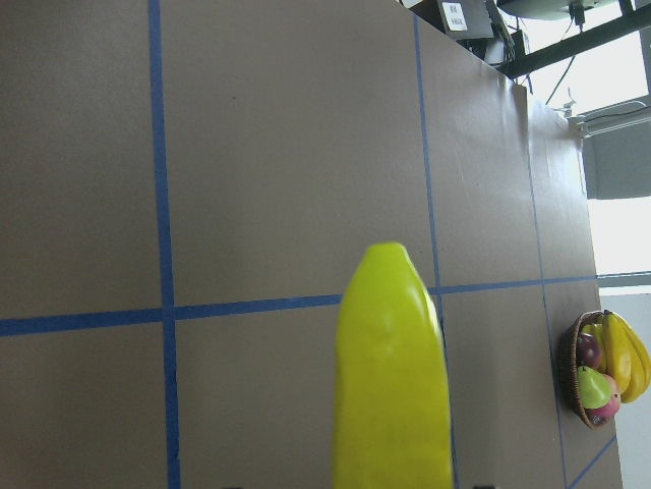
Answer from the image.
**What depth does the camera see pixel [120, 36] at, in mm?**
I'd say 351 millimeters.

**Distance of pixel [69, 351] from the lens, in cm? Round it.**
I'd estimate 30 centimeters.

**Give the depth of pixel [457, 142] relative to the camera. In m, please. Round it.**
Depth: 0.73 meters.

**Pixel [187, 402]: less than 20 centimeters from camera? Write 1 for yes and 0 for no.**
0

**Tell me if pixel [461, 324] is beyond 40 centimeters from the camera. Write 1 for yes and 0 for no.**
1

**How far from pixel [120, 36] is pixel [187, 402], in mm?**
It comes to 278 millimeters.

